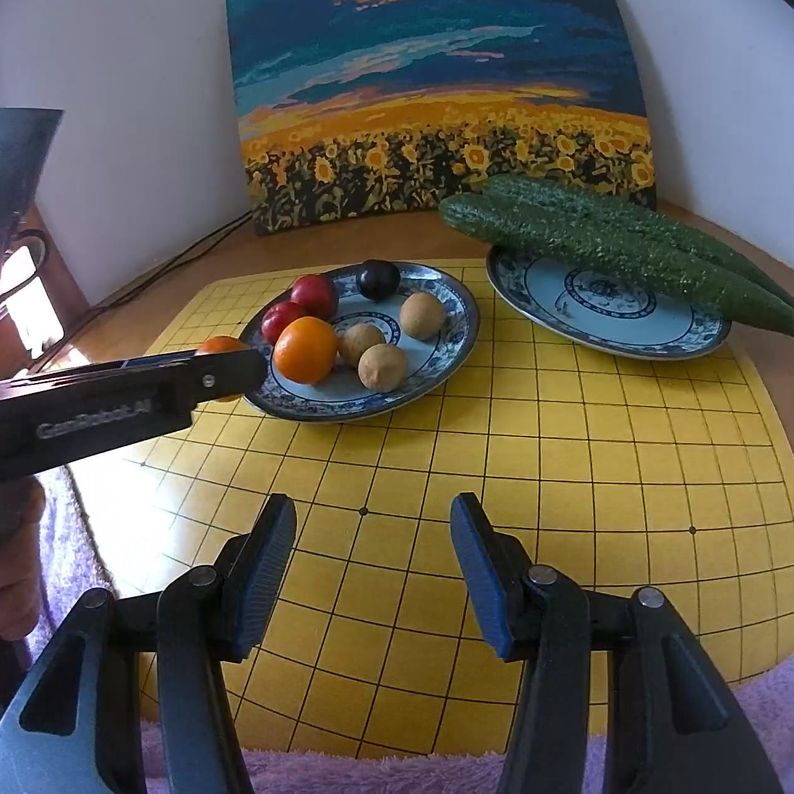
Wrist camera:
### If an ultrasonic sensor beside the lens pinged both, which echo would return first: the small brown round fruit located at (382,365) or the sunflower painting?
The small brown round fruit

### Comparing closeness to the camera, which of these claims is a mistake: the small brown round fruit located at (382,365) is nearer or the sunflower painting is nearer?
The sunflower painting is nearer

